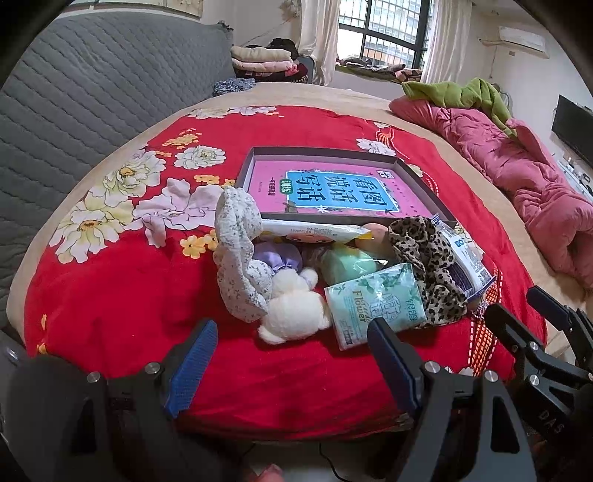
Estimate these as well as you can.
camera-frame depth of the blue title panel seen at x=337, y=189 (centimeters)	34.4
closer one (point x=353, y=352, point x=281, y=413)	point x=281, y=413
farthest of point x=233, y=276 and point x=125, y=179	point x=125, y=179
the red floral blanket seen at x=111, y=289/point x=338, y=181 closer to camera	red floral blanket seen at x=111, y=289
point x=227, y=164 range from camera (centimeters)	38.3
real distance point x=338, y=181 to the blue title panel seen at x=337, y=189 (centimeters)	2.9
